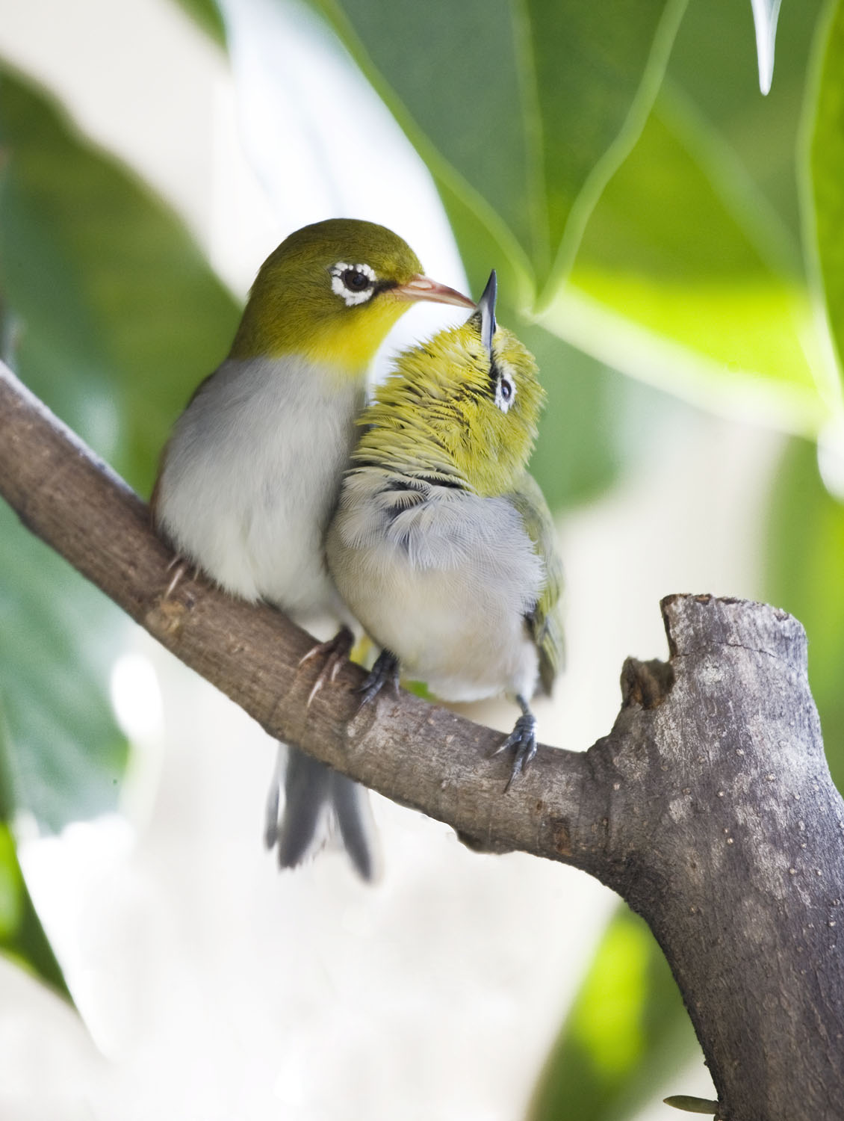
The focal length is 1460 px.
more remote of the point at (591, 488) and the white-eye bird at pixel (290, 461) = The point at (591, 488).
distance the point at (529, 537) to the white-eye bird at pixel (290, 461) = 40 millimeters.
the point at (529, 537) observed depth = 228 millimeters.
